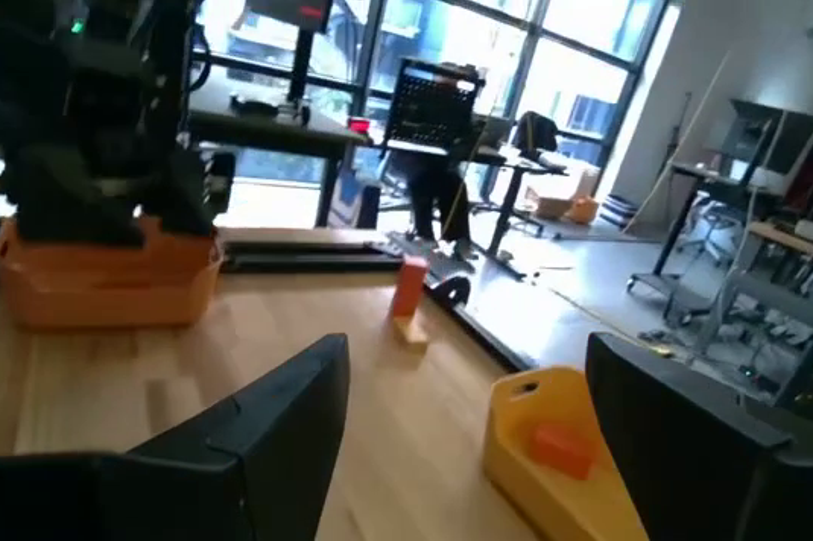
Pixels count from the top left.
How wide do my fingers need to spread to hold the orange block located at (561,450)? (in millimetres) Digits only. 61
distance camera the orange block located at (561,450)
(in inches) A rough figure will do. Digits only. 19
